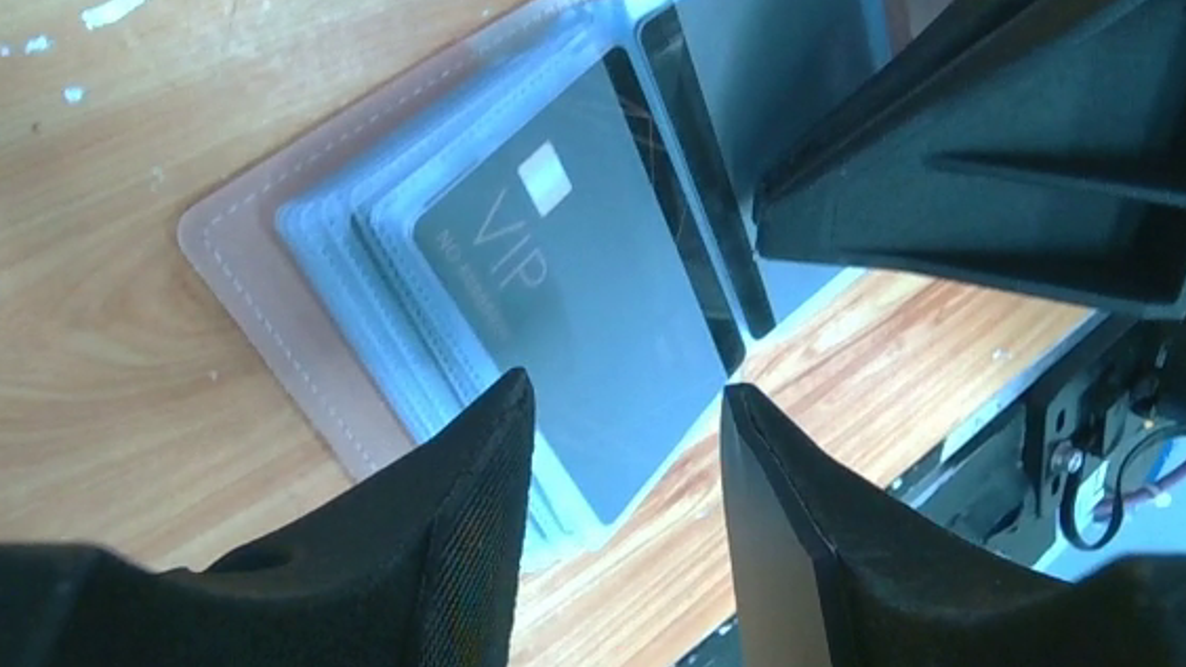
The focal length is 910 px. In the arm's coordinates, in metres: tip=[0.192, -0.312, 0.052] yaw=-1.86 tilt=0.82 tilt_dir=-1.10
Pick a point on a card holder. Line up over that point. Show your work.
Card holder: at (488, 228)
Going straight down, the gripper lands at: (545, 347)
Error right in the image ≈ -0.010 m
Error up in the image ≈ 0.024 m
Image right, in the arm's axes = (cos(yaw), sin(yaw)) = (cos(-1.86), sin(-1.86)) = (-0.285, -0.958)
Image up, in the arm's axes = (-sin(yaw), cos(yaw)) = (0.958, -0.285)
Move = error right * image right + error up * image up = -0.010 * (-0.285, -0.958) + 0.024 * (0.958, -0.285) = (0.026, 0.003) m
New position = tip + move = (0.192, -0.312) + (0.026, 0.003) = (0.218, -0.309) m
Distance to move = sqrt(0.026^2 + 0.003^2) = 0.026 m
Lined up to begin with (within 0.02 m)? 0.026 >= 0.02, so no
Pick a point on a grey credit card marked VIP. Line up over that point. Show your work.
Grey credit card marked VIP: at (545, 238)
Going straight down, the gripper lands at: (545, 347)
Error right in the image ≈ 0.001 m
Error up in the image ≈ 0.020 m
Image right, in the arm's axes = (cos(yaw), sin(yaw)) = (cos(-1.86), sin(-1.86)) = (-0.285, -0.958)
Image up, in the arm's axes = (-sin(yaw), cos(yaw)) = (0.958, -0.285)
Move = error right * image right + error up * image up = 0.001 * (-0.285, -0.958) + 0.020 * (0.958, -0.285) = (0.019, -0.007) m
New position = tip + move = (0.192, -0.312) + (0.019, -0.007) = (0.211, -0.319) m
Distance to move = sqrt(0.019^2 + (-0.007)^2) = 0.02025 m
Lined up to begin with (within 0.02 m)? 0.02025 >= 0.02, so no
